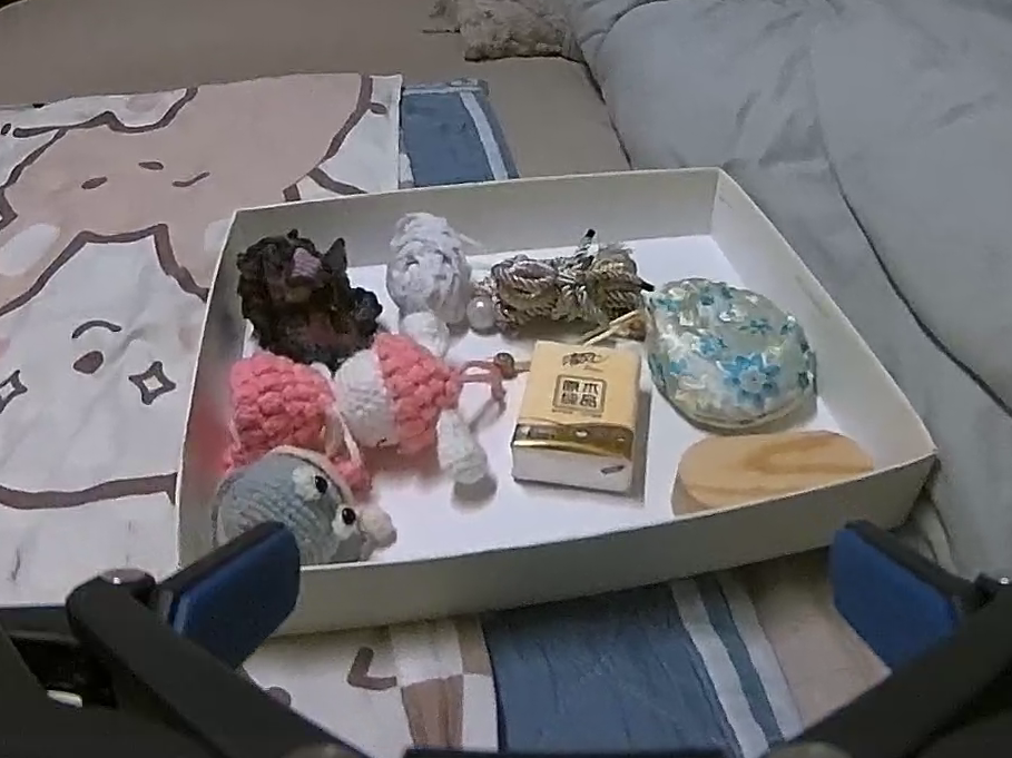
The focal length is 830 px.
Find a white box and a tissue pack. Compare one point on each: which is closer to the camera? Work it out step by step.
White box: pixel (827, 344), depth ~ 41.8 cm
Tissue pack: pixel (581, 430), depth ~ 36.7 cm
Comparison: 36.7 < 41.8
Closer: tissue pack
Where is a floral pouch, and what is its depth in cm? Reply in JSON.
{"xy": [726, 357], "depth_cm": 40.6}
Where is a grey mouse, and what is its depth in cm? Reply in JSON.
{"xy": [297, 499], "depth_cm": 30.0}
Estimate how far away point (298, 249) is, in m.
0.43
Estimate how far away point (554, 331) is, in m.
0.46
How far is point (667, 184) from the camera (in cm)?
53.2
